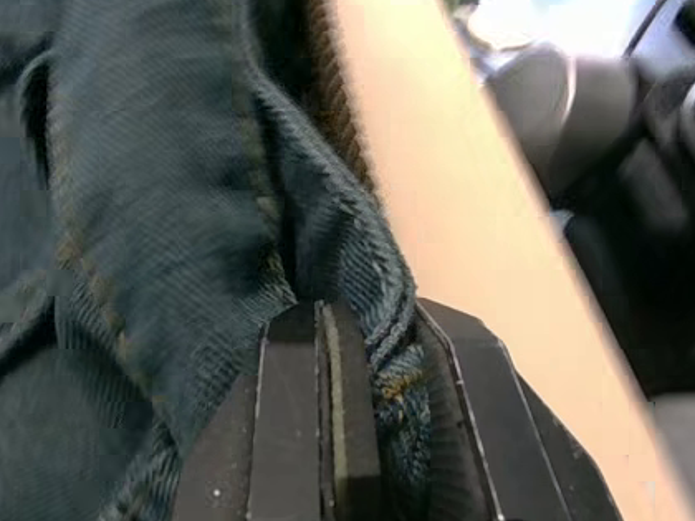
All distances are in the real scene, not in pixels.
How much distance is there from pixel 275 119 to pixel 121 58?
0.096ft

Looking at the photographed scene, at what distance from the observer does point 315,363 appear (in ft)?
0.237

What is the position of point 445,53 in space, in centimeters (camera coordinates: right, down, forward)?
(3.2, -6.8, 21.9)

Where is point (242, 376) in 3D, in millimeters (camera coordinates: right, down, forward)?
(-12, 13, 72)

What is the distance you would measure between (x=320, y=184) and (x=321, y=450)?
4.8 centimetres

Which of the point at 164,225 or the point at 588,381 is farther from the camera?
the point at 588,381

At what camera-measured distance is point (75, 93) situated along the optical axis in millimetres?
114

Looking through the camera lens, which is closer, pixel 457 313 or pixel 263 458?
pixel 263 458

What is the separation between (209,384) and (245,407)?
0.019 m

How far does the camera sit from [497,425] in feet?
0.213

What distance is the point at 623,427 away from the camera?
131mm

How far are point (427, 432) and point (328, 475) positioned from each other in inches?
0.66

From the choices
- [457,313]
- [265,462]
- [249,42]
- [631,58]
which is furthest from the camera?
[631,58]

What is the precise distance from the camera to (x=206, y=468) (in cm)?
6.2

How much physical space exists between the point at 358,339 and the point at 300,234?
0.028m

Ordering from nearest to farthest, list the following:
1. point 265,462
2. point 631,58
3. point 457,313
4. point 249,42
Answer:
point 265,462 < point 457,313 < point 249,42 < point 631,58

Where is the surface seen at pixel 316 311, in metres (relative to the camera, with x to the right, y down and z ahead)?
(-0.004, 0.007, 0.083)

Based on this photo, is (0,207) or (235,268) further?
(0,207)

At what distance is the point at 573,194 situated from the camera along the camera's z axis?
1.300 feet

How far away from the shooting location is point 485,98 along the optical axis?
20.3 cm

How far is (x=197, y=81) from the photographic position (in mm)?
108

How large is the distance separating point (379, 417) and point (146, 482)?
0.145 ft

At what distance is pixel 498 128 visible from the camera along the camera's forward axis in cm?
19.5
